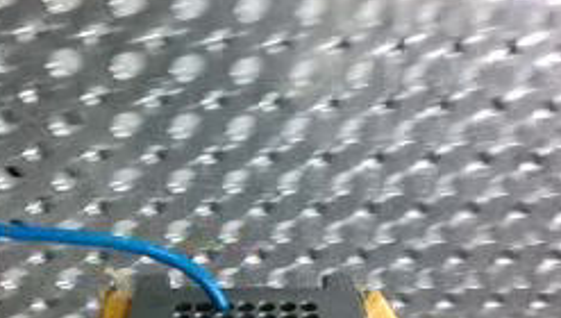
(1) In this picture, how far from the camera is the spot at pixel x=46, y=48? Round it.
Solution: About 22 centimetres.
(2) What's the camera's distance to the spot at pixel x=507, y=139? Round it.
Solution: About 26 centimetres.
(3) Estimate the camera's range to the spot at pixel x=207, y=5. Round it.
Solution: About 22 centimetres.
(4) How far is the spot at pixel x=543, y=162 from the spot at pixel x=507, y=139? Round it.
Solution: About 2 centimetres.
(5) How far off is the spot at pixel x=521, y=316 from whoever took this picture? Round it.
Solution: About 29 centimetres.
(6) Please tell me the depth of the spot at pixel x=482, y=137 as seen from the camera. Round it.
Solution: About 26 centimetres.
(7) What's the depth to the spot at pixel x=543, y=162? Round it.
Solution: About 27 centimetres.
